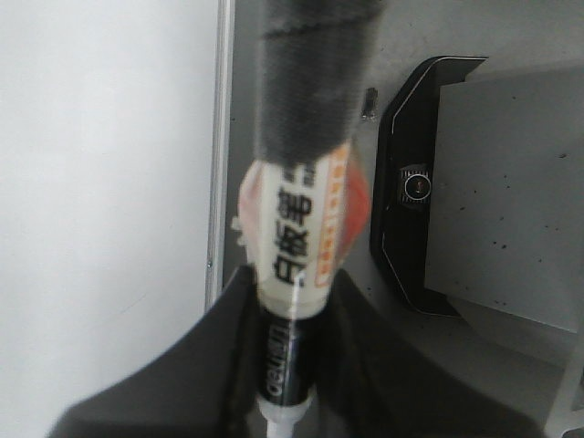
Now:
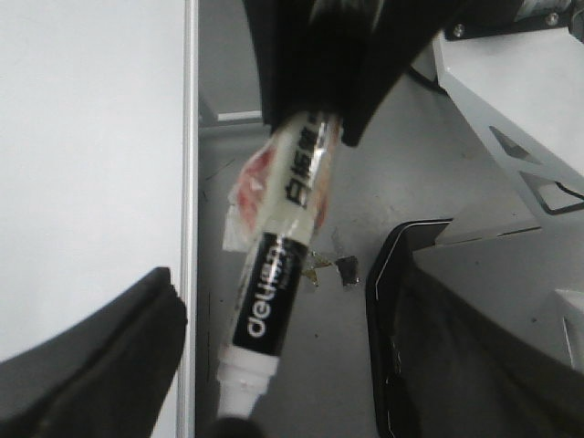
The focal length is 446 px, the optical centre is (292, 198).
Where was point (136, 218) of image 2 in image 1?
out of view
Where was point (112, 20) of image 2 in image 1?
out of view
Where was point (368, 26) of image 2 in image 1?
moved
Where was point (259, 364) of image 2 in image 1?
moved
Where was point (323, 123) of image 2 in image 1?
moved
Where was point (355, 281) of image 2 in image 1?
[371, 114]
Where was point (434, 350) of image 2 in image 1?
on the gripper
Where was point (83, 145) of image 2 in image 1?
out of view
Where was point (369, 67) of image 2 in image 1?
moved
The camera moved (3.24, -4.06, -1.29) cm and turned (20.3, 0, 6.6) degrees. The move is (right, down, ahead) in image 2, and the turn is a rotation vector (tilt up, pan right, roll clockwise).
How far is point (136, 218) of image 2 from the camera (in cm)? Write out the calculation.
In image 1: out of view, so can't triangulate
Depth by eye ≈ 38.0 cm
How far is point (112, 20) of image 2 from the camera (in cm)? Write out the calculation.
In image 1: out of view, so can't triangulate
Depth by eye ≈ 40.4 cm
